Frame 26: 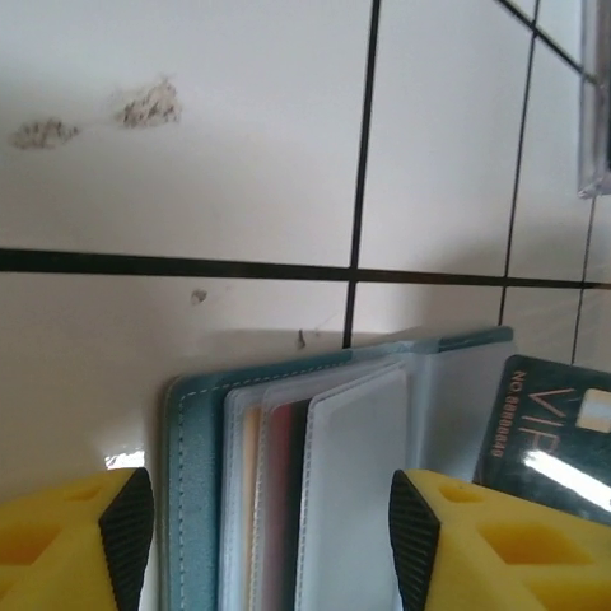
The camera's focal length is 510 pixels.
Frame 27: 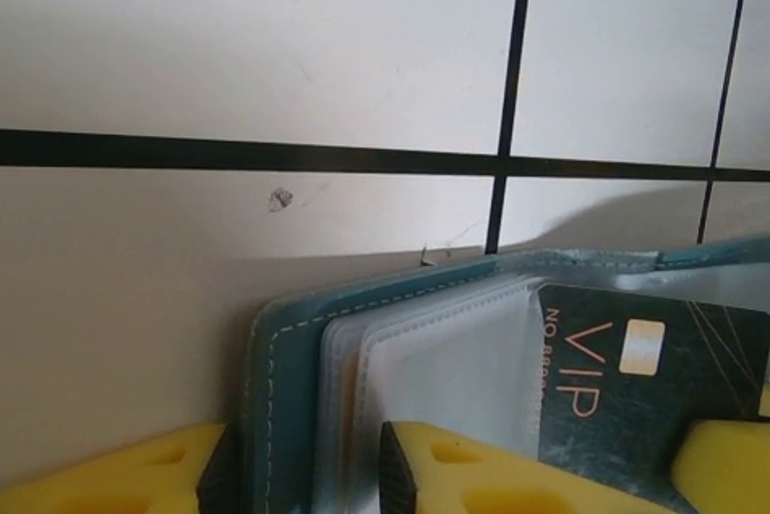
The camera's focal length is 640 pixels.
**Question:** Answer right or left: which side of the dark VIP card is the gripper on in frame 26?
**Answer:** Left.

